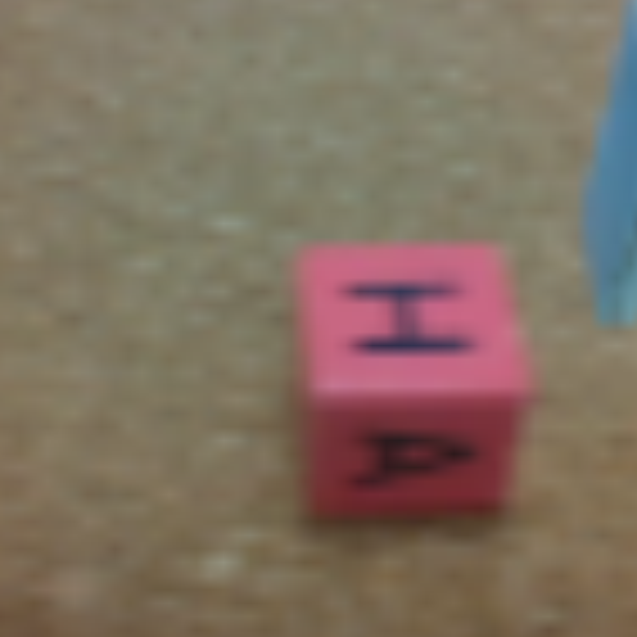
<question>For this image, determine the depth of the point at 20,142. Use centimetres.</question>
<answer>31.4</answer>
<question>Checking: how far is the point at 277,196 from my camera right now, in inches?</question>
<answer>12.1</answer>
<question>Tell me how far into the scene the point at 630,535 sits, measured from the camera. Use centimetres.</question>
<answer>25.5</answer>
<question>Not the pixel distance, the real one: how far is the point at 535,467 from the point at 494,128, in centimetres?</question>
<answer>9.4</answer>
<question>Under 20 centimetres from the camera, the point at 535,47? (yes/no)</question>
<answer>no</answer>
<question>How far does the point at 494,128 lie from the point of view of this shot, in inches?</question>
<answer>12.8</answer>
